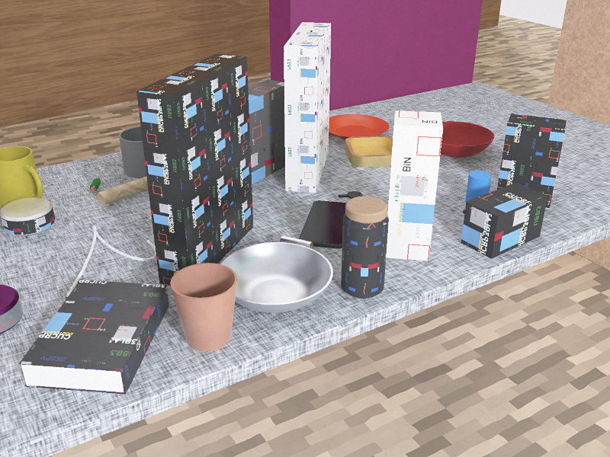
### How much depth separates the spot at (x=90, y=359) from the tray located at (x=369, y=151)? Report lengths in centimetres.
Roughly 66.7 cm

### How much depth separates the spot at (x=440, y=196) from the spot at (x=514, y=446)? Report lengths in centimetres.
Roughly 34.2 cm

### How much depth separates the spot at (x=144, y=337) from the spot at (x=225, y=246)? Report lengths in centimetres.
Roughly 21.5 cm

